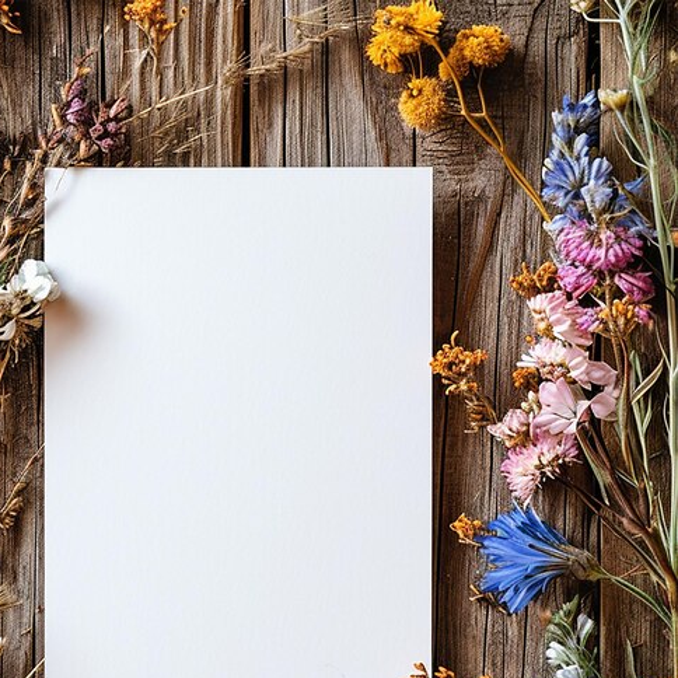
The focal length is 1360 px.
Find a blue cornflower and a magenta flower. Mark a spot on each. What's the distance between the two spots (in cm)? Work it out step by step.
Blue cornflower: pixel (527, 558), depth ≈ 35.2 cm
Magenta flower: pixel (598, 245), depth ≈ 35.2 cm
Offset in the image plane ≈ 8.3 cm
Depth offset = 35.2 - 35.2 = 0.0 cm
Straight-line distance = √(offset in the image plane² + depth offset²) = √(8.3² + 0.0²) = 8.3 cm
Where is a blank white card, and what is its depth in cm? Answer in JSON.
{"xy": [238, 462], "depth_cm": 36.2}
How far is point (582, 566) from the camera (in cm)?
35.5
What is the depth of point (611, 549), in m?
0.37
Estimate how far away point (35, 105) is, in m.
0.37
